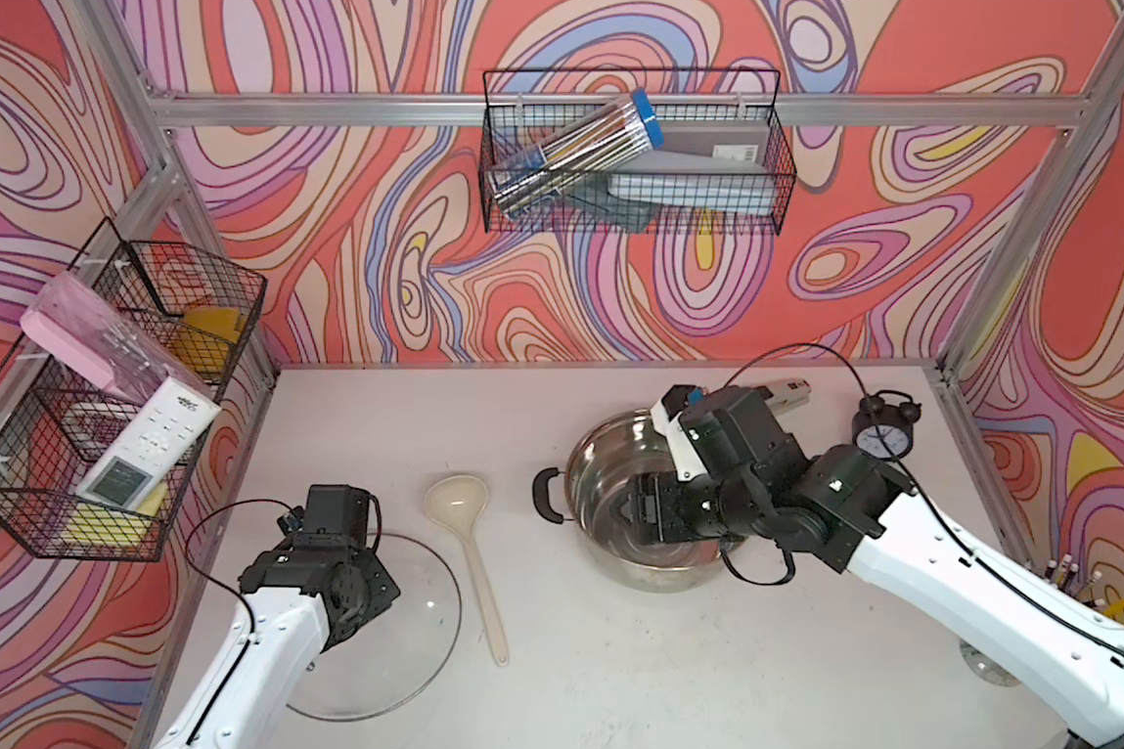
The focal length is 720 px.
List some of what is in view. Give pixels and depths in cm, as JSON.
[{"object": "beige plastic ladle", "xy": [494, 626], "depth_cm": 92.2}]
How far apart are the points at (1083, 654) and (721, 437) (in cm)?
26.5
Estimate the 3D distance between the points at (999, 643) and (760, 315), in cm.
80.8
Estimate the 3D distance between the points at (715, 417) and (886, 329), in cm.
81.4
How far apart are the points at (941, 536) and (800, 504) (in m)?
0.093
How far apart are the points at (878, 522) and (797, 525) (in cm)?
5.4
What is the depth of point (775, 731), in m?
0.859
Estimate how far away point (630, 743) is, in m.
0.843
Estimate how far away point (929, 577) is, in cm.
47.2
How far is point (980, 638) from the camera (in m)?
0.467
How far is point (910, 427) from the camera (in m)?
1.064
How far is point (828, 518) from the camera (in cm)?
50.4
